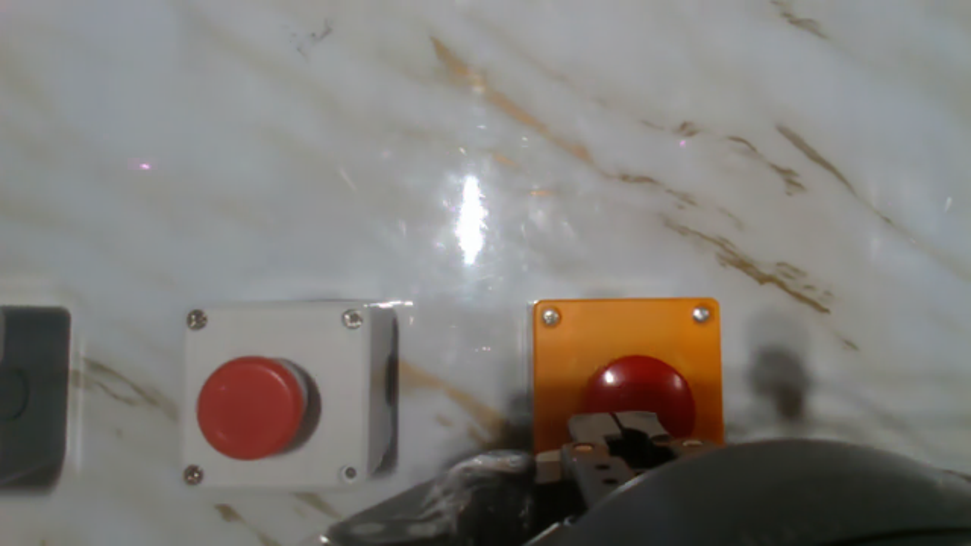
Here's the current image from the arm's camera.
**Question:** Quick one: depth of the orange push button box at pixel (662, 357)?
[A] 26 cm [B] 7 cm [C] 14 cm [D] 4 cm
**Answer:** [A] 26 cm

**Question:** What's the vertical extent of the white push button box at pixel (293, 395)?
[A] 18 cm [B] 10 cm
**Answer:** [B] 10 cm

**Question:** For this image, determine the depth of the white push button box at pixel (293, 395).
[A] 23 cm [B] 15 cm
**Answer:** [A] 23 cm

